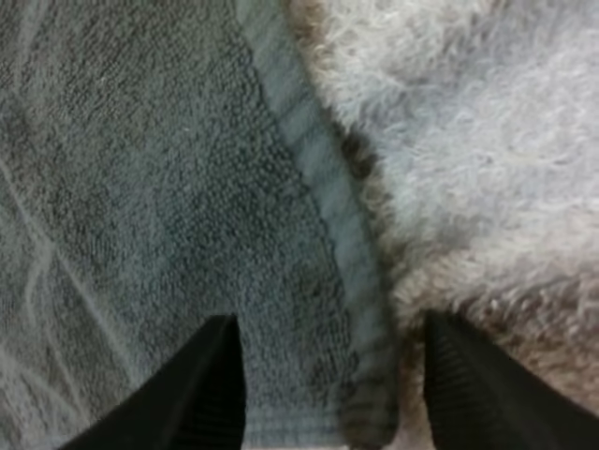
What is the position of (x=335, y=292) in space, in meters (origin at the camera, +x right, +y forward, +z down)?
(0.006, 0.113, 0.012)

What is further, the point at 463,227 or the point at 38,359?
the point at 38,359

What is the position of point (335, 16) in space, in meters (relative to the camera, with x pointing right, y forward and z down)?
(0.005, 0.104, -0.039)

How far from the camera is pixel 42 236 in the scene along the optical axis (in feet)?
0.606

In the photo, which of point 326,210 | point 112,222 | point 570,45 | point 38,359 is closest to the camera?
point 570,45

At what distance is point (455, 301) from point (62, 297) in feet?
0.438

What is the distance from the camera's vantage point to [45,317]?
0.641ft

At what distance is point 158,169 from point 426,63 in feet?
0.239

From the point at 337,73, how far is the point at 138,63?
0.058 meters

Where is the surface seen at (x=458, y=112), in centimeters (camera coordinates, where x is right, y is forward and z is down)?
(2.5, 9.5, -2.0)

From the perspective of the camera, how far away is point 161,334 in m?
0.153

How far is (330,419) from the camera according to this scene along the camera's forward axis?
12.2cm

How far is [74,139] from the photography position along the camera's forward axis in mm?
161

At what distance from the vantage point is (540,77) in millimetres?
87

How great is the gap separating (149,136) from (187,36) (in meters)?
0.027

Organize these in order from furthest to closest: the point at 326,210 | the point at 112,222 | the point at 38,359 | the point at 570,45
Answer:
the point at 38,359 > the point at 112,222 > the point at 326,210 > the point at 570,45

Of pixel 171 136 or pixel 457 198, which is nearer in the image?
pixel 457 198

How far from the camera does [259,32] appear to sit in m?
0.112

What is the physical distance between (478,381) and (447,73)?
0.162ft

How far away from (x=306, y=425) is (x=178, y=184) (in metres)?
0.063

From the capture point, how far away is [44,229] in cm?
18.2

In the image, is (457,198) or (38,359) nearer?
(457,198)

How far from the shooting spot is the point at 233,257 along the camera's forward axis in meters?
0.130
